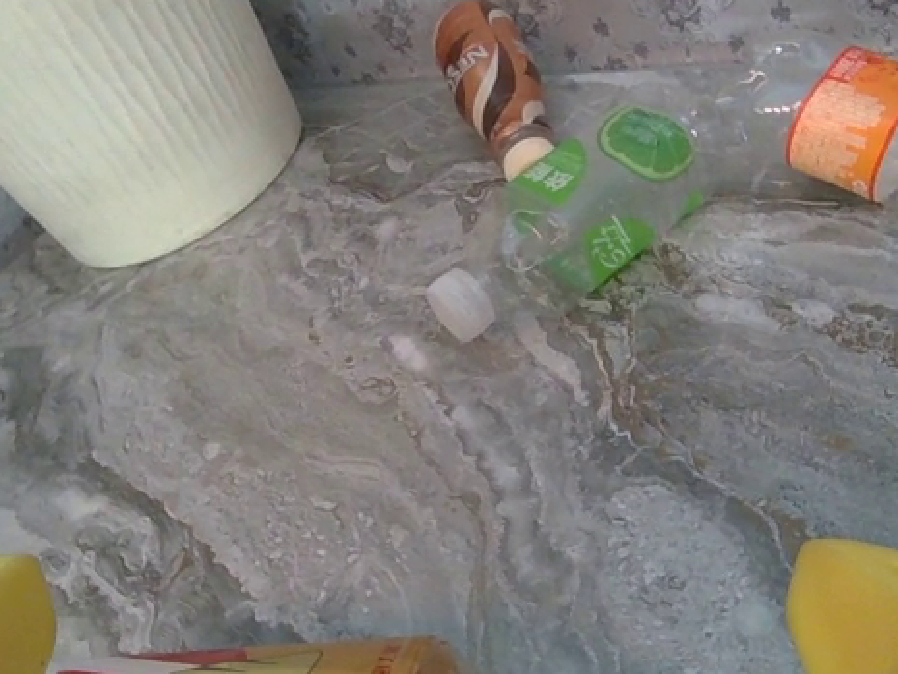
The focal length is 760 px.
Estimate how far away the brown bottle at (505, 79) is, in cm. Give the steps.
Real size ~ 5.3 cm
Edge pixels: (455, 105), (533, 66)
Size in pixels = sqrt((533 - 455)**2 + (105 - 66)**2) = 87 px
Distance from the camera = focal length * real size / size in pixels = 760 * 5.3 / 87 = 46.3 cm
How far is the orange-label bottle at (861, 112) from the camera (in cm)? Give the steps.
Real size ~ 5.6 cm
Edge pixels: (825, 178), (891, 58)
Size in pixels = sqrt((891 - 825)**2 + (178 - 58)**2) = 137 px
Distance from the camera = focal length * real size / size in pixels = 760 * 5.6 / 137 = 31.1 cm
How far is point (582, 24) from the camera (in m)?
0.526
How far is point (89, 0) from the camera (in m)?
0.433
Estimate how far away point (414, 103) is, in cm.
57.6
